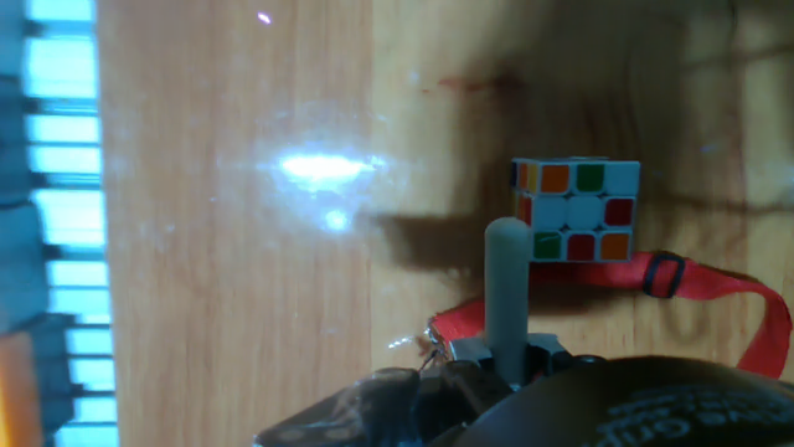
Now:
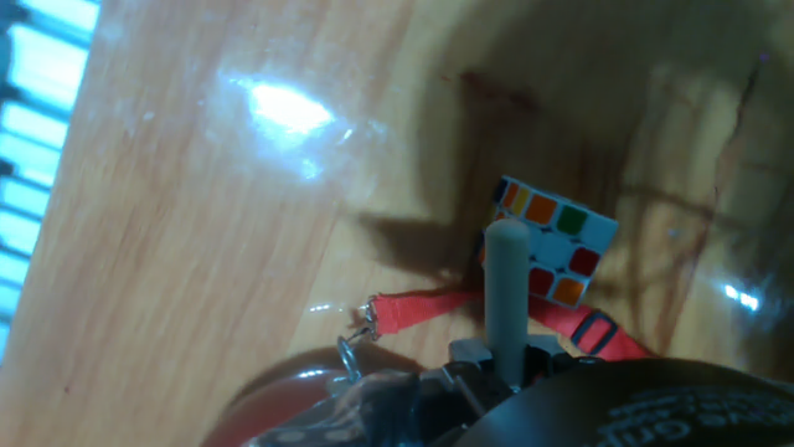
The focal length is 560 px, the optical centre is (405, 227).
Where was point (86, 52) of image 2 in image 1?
[100, 193]
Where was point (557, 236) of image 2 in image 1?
[582, 197]
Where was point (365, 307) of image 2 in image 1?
[427, 331]
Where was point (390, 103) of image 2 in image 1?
[380, 133]
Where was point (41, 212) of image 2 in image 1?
[109, 349]
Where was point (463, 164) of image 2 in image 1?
[470, 163]
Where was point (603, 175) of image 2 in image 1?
[612, 121]
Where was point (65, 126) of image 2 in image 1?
[103, 264]
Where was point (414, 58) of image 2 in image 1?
[387, 83]
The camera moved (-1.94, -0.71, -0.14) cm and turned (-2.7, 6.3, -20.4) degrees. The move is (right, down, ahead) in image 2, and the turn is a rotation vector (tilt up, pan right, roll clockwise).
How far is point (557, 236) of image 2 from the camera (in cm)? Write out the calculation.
Same point in image 1: (582, 197)
Lens distortion: small
With the camera's turn undone = (582, 197) rotated by (2.7, -6.3, 20.4) degrees = (522, 223)
Shift in x = 522 - 557 = -35 px
Pixels from centre = 522 - 405 = 117 px
Depth = (focal length × move right - pixels from centre × move ahead) / shift = (560 × (-1.94) - 117 × (-0.14)) / (-35) = (-1086.4 - (-16.38)) / (-35) = -1070.02 / (-35) = 30.6 cm
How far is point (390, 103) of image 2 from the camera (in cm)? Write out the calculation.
Same point in image 1: (380, 133)
Lens distortion: small
With the camera's turn undone = (380, 133) rotated by (2.7, -6.3, 20.4) degrees = (358, 91)
Shift in x = 358 - 390 = -32 px
Pixels from centre = 358 - 405 = -47 px
Depth = (focal length × move right - pixels from centre × move ahead) / shift = (560 × (-1.94) - (-47) × (-0.14)) / (-32) = (-1086.4 - 6.58) / (-32) = -1092.98 / (-32) = 34.2 cm
